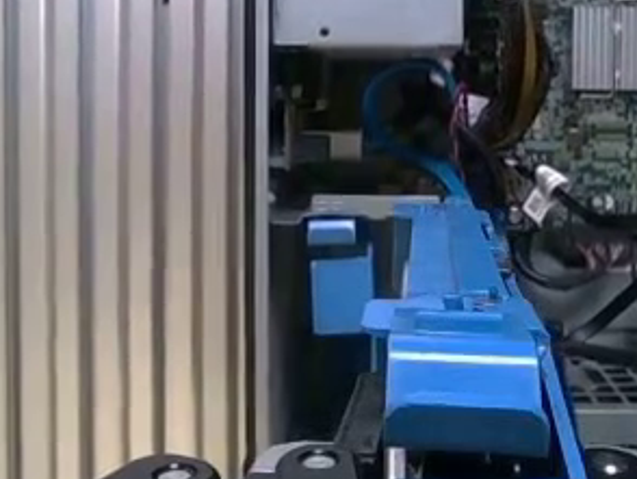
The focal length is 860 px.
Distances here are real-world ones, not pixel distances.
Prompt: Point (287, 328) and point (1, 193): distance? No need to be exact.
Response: Roughly 205 mm in a straight line.

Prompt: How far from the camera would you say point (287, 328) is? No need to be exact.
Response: Its depth is about 341 mm.

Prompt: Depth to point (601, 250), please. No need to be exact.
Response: Estimated at 417 mm.

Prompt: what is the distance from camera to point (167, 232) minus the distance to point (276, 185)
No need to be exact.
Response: About 154 mm further away.

